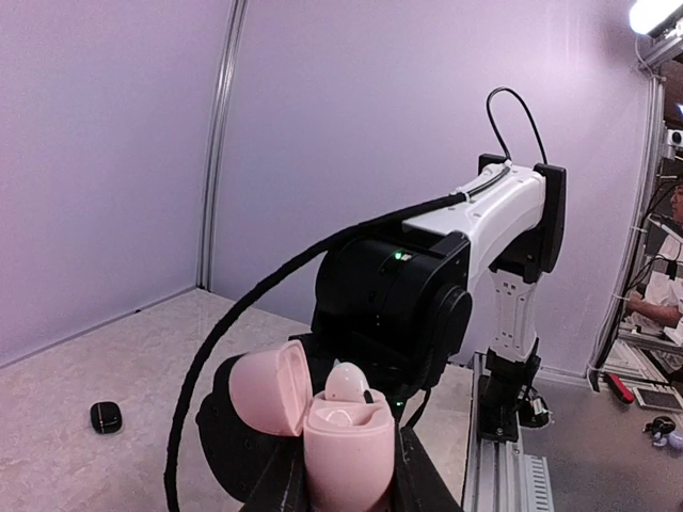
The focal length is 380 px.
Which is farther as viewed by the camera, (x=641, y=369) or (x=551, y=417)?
(x=641, y=369)

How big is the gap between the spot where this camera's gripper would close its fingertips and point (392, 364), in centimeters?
10.5

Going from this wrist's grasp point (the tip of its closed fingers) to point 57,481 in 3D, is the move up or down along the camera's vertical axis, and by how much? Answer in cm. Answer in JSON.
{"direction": "down", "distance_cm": 20.7}

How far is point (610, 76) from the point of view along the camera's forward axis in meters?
0.592

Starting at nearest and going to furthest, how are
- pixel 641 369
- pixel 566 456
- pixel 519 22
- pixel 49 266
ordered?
pixel 566 456 < pixel 49 266 < pixel 519 22 < pixel 641 369

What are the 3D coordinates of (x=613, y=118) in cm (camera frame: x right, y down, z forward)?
(56.7, -28.9, 61.2)

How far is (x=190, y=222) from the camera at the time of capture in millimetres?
920

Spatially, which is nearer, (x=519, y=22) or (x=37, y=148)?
(x=37, y=148)

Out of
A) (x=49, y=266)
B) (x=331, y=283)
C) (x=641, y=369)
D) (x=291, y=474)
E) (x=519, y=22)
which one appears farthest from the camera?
(x=641, y=369)

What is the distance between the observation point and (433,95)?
2.410 feet

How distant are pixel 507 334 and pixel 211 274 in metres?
0.792

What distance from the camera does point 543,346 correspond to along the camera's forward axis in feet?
2.475

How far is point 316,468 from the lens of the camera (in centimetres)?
6.9

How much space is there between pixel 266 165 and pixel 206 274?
13.90 inches

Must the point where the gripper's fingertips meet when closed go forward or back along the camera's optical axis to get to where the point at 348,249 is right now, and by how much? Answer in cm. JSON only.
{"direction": "forward", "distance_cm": 12.0}

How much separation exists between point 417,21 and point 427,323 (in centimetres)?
76.8

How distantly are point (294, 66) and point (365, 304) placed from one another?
0.797 meters

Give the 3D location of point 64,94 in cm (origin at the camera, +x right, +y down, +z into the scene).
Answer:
(-48.4, -28.3, 48.8)

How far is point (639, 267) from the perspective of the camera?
24.96 inches

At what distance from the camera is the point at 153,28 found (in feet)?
2.030

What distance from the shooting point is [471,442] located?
50.5 cm

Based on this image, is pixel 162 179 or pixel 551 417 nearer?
pixel 551 417

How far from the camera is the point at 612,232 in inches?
26.00

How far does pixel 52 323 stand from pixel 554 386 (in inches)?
40.20

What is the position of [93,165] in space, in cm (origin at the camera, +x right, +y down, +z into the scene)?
(-47.4, -17.3, 59.5)

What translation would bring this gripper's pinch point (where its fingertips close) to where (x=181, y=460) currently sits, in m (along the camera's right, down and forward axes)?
(-0.200, 0.201, 0.297)

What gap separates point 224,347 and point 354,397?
64.9 cm
